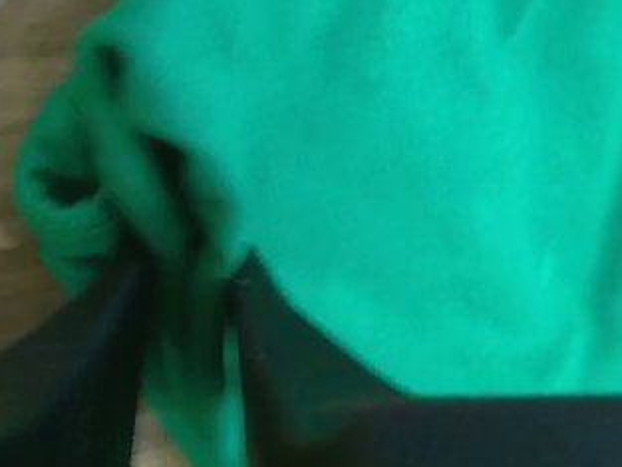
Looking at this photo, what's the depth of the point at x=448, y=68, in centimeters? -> about 18.5 centimeters
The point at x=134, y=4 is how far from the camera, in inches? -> about 5.0 inches
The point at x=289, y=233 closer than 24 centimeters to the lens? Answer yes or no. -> yes
